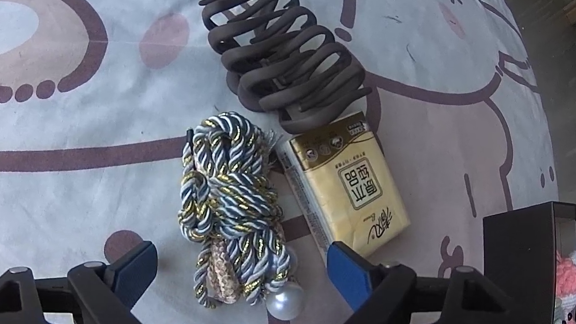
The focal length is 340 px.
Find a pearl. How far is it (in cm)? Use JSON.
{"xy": [285, 304], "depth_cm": 14.7}
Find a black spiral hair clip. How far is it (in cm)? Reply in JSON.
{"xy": [272, 74], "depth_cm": 15.8}
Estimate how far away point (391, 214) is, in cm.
17.6
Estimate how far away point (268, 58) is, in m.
0.17
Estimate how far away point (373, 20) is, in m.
0.25
